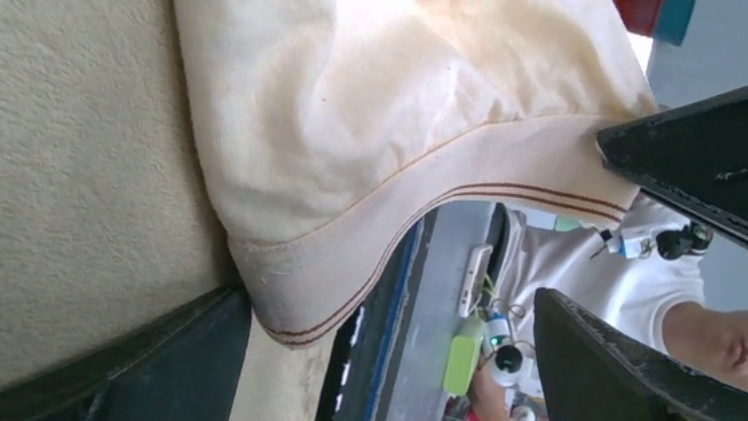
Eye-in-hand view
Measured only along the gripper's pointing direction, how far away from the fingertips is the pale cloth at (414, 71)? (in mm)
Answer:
approx. 38 mm
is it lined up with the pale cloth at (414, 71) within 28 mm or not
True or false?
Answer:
false
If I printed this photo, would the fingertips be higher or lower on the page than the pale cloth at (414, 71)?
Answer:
lower
